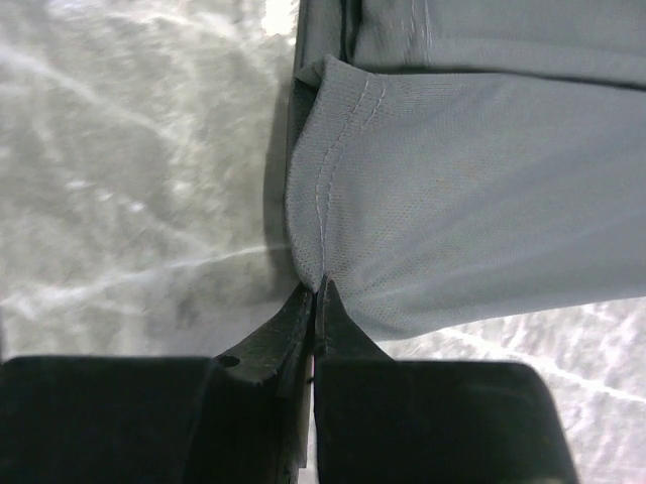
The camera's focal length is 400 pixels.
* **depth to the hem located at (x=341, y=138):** 13.5 centimeters.
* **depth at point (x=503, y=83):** 14.4 centimeters.
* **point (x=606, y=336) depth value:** 23.9 centimeters.
